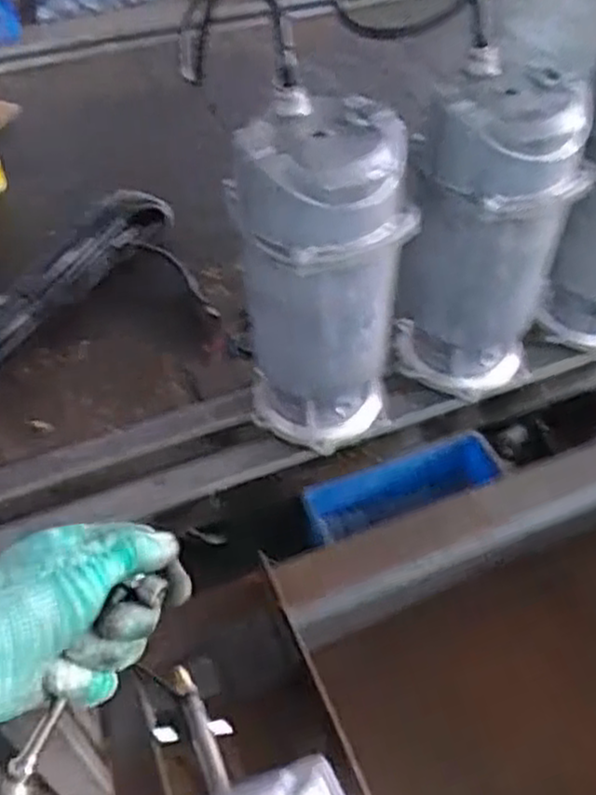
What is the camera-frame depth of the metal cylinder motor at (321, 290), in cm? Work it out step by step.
Opposite edges: (281, 87), (330, 451)
True span across the view ≈ 31.5 cm
Apparent span = √((330 − 281)² + (451 − 87)²) = 367 px
Focal length ≈ 740 px
Distance from the camera = focal length × true span ÷ apparent span = 740 × 31.5 ÷ 367 = 63.5 cm
